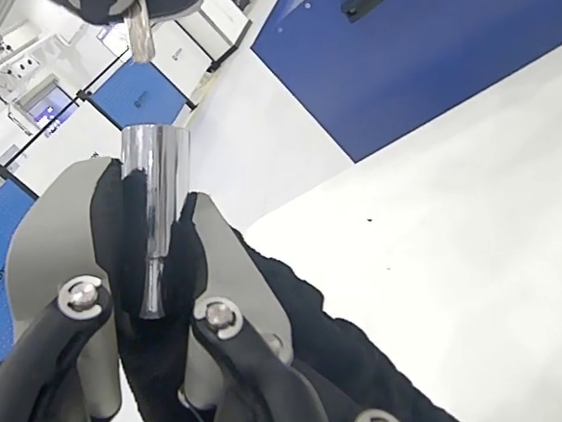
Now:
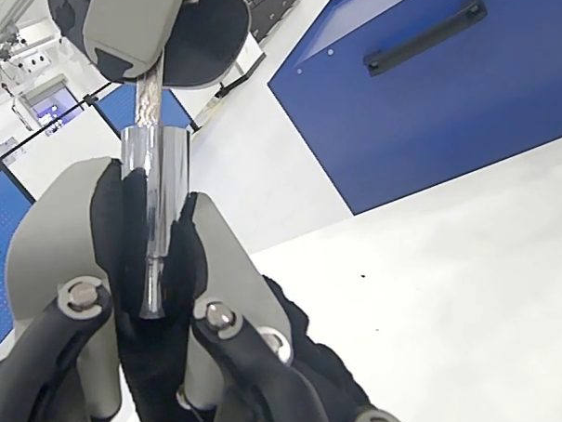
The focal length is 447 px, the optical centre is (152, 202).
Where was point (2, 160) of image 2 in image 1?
[6, 168]
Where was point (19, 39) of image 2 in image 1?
[4, 46]
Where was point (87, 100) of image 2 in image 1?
[81, 96]
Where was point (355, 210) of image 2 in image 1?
[355, 158]
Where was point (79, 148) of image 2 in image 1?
[78, 143]
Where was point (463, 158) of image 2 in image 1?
[455, 90]
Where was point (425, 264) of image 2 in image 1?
[429, 198]
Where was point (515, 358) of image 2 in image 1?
[523, 273]
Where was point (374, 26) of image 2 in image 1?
out of view
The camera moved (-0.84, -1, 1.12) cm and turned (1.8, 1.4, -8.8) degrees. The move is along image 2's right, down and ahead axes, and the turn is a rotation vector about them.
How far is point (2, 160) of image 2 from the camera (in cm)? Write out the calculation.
In image 1: (6, 168)
Lens distortion: small
Corrected for the turn = (6, 168) rotated by (-1.8, -1.4, 8.8) degrees = (0, 159)
Shift in x = 0 − 2 = -2 px, too small to triangulate
Depth ≈ 380.1 cm
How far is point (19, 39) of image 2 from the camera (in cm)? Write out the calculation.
In image 1: (4, 46)
Lens distortion: small
Corrected for the turn = (4, 46) rotated by (-1.8, -1.4, 8.8) degrees = (18, 39)
Shift in x = 18 − 19 = -1 px, too small to triangulate
Depth ≈ 646.2 cm
